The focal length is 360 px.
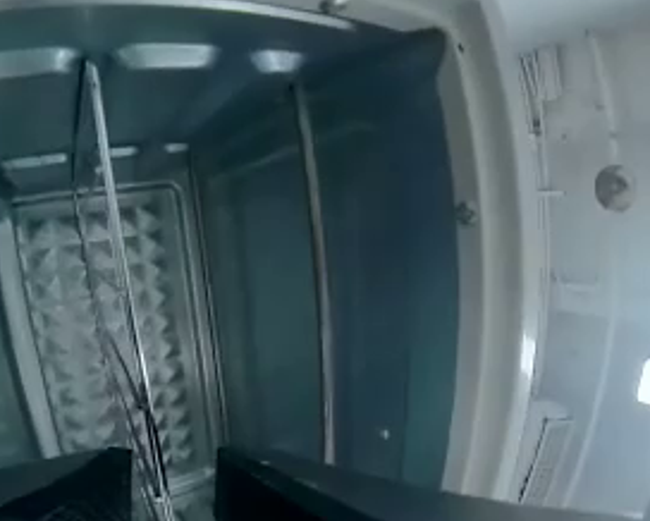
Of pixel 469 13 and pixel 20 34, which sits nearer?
pixel 20 34

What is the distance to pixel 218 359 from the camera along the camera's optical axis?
0.310 meters

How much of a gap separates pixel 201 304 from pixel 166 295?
3.3 centimetres

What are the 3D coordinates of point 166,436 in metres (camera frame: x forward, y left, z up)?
(0.299, 0.140, -0.172)

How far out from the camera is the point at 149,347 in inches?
11.08

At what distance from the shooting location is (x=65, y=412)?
233 millimetres

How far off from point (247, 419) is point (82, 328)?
0.162 m

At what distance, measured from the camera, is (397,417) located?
0.507 feet

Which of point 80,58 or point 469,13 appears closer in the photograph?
point 80,58

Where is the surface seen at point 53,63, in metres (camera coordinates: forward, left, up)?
(0.076, 0.073, 0.060)

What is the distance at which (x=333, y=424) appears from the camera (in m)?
0.179

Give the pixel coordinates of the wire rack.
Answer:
(101, 252)

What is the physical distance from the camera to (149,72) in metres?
0.097

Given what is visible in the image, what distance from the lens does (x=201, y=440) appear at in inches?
12.62

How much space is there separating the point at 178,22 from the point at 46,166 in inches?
4.68

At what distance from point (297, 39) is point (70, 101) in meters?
0.078

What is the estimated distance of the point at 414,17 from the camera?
104 millimetres
